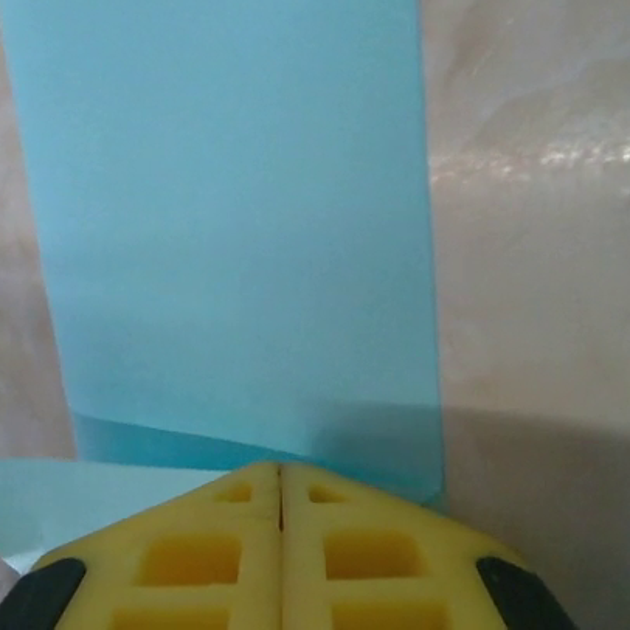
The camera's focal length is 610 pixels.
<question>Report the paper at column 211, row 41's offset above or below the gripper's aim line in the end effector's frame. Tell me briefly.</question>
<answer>It's 62 mm up in the gripper's frame.</answer>
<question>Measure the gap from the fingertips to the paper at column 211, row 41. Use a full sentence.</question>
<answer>Measured at the fingertips, my distance to the paper at column 211, row 41 is 71 mm.</answer>
